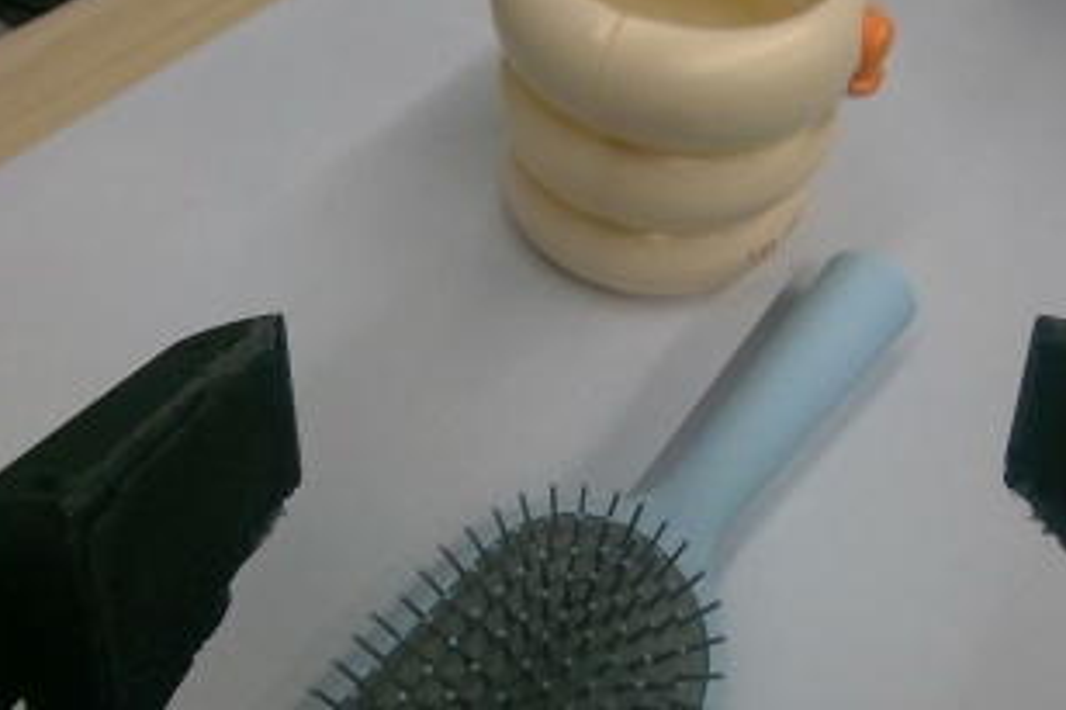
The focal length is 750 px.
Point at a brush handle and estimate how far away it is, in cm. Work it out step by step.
Pixel: (846, 320)
Edge pixels: (750, 366), (818, 425)
Apparent span = √((818 − 750)² + (425 − 366)²) = 90 px
Real span ≈ 2.5 cm
Distance from the camera = focal length × real span ÷ apparent span = 750 × 2.5 ÷ 90 = 20.8 cm
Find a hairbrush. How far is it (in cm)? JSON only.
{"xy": [562, 614], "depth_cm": 16.7}
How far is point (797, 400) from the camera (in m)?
0.207
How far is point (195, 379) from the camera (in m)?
0.071
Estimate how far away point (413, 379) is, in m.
0.229
